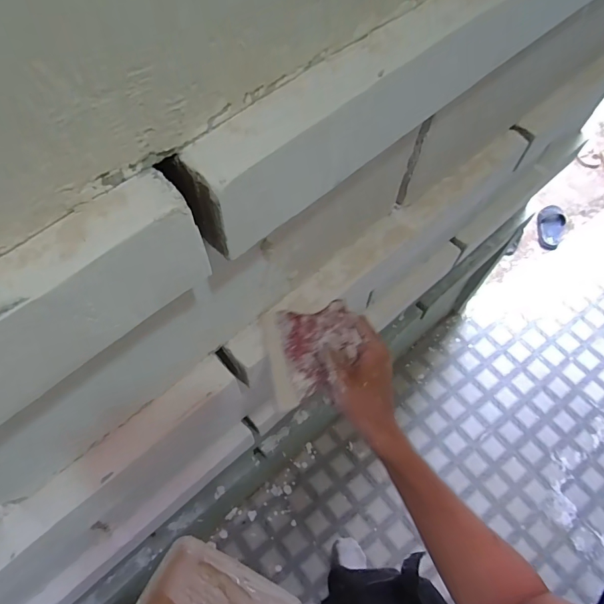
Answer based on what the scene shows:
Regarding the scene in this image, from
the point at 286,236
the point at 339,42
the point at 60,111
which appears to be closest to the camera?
the point at 60,111

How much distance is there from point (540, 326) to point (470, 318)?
298 mm

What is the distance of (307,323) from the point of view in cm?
49.4

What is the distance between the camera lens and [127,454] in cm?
43.8

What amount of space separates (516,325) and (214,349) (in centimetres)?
167.6

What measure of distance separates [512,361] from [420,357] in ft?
1.225

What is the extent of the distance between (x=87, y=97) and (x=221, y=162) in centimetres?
8.1

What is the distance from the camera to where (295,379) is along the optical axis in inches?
18.77

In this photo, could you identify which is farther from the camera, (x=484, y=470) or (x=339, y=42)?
(x=484, y=470)

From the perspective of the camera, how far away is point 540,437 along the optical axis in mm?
1580

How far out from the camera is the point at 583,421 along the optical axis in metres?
1.617

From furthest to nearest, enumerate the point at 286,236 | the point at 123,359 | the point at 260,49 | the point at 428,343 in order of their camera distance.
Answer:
the point at 428,343 > the point at 286,236 > the point at 123,359 > the point at 260,49

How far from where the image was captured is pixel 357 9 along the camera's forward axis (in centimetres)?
32.9

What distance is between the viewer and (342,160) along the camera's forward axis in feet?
1.161

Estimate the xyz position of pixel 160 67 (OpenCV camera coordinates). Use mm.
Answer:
(-78, -122, 239)

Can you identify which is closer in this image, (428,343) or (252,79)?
(252,79)

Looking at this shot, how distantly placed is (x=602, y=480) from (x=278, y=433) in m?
1.277

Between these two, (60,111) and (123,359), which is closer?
(60,111)

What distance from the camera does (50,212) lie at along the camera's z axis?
0.769 feet

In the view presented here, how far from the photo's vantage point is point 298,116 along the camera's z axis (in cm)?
30.1

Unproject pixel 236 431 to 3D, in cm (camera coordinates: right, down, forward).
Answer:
(-12.1, 24.1, 72.0)

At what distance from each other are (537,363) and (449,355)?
1.164 ft

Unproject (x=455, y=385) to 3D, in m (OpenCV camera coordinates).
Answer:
(0.606, 0.351, 1.686)
